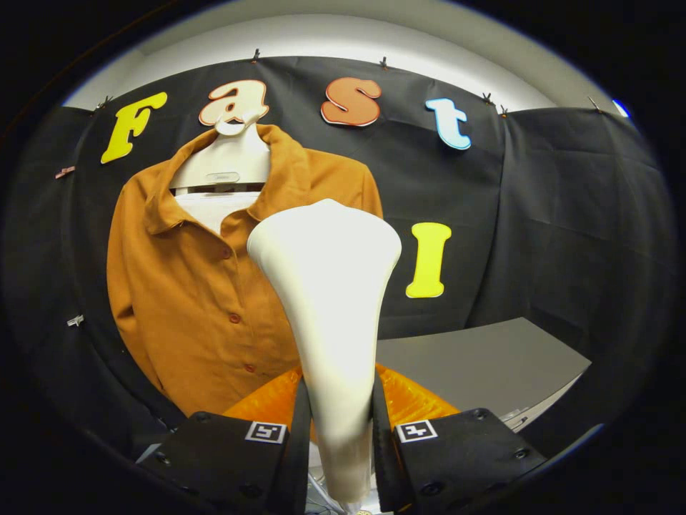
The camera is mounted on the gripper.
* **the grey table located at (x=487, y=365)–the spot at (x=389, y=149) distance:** 76.8 centimetres
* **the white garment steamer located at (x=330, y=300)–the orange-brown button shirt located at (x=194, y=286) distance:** 24.8 centimetres
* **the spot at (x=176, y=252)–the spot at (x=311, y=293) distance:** 25.1 centimetres
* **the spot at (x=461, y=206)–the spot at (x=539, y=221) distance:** 37.7 centimetres
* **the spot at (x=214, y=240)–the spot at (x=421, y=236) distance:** 71.7 centimetres
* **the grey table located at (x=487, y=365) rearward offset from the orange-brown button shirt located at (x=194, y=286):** 9.1 centimetres
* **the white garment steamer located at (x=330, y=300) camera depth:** 10.9 centimetres
